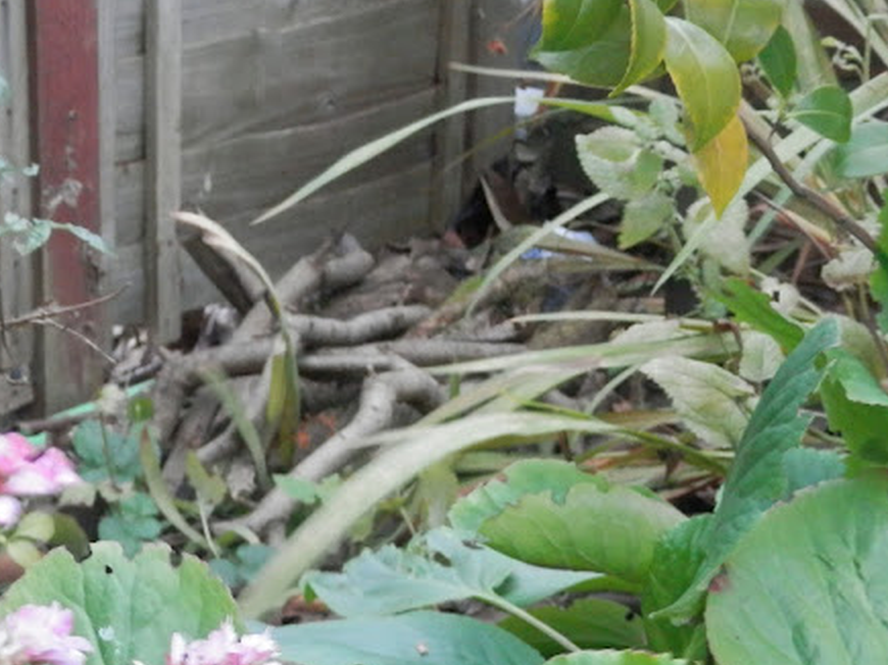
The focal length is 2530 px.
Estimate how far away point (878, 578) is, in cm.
131.5
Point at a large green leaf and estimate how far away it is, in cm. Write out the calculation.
Position in the image: (754, 468)
Opposite edges: (676, 619), (831, 321)
Apparent size = sqrt((831 - 676)^2 + (619 - 321)^2) = 336 px
Real size: about 17.1 cm
Depth = focal length * real size / apparent size = 2530 * 17.1 / 336 = 128.8 cm
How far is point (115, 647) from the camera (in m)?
1.342
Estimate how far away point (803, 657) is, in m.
1.295
